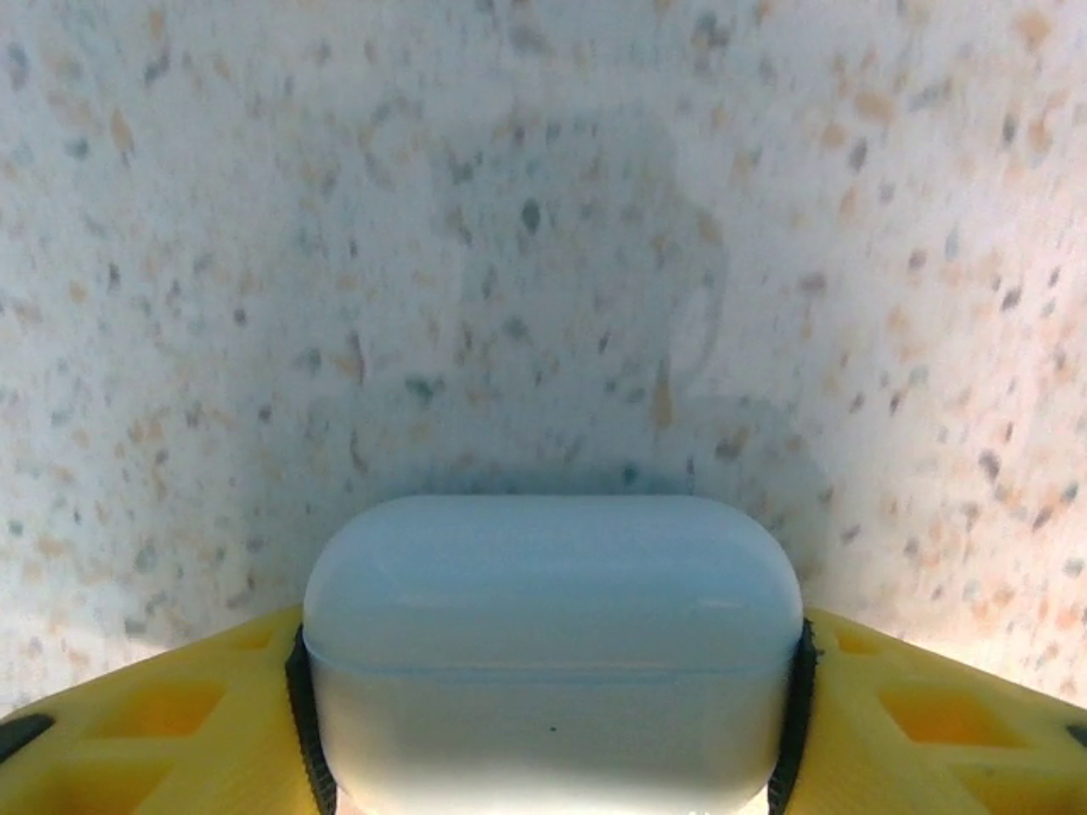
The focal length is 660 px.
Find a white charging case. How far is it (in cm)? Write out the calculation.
Pixel: (522, 654)
Edges: (311, 655), (790, 655)
Span in pixels = 790 - 311 = 479 px
Physical span ≈ 5.3 cm
Depth = focal length × physical span / span in pixels = 660 × 5.3 / 479 = 7.3 cm
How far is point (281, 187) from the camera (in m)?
0.079
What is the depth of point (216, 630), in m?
0.095
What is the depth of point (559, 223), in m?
0.080
